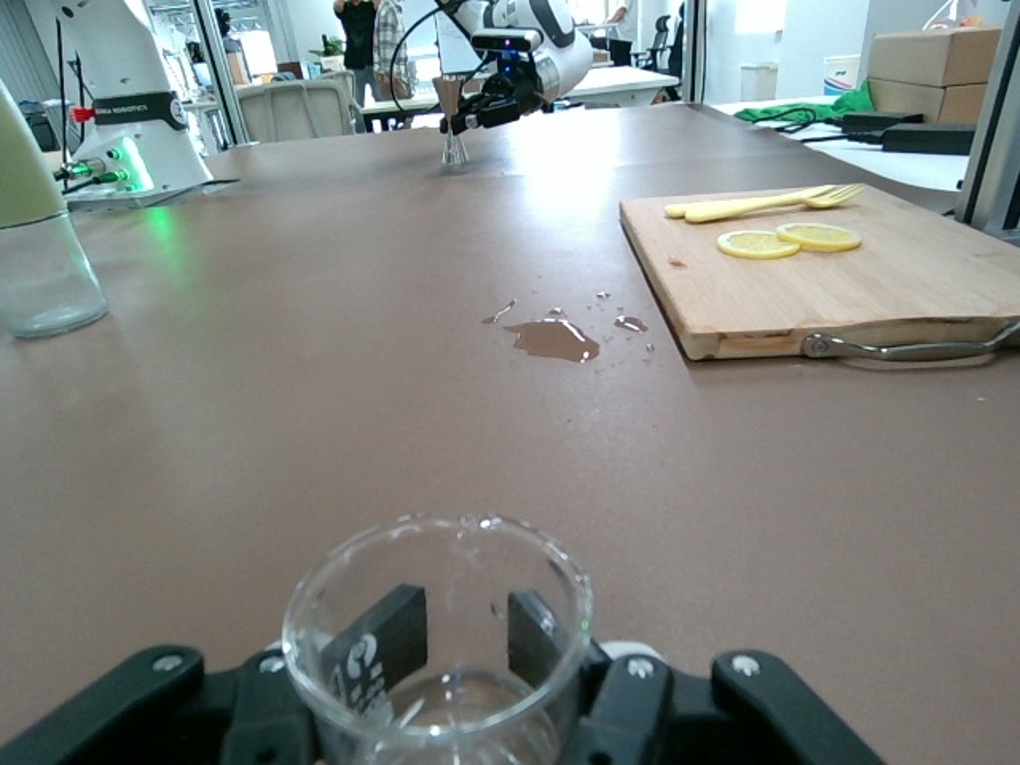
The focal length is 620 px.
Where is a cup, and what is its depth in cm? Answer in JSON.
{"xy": [437, 633], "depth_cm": 15.6}
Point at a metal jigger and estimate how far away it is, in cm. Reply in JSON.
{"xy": [448, 86], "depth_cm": 93.1}
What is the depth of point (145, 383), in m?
0.380
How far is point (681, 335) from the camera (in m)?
0.350
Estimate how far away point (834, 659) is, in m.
0.176
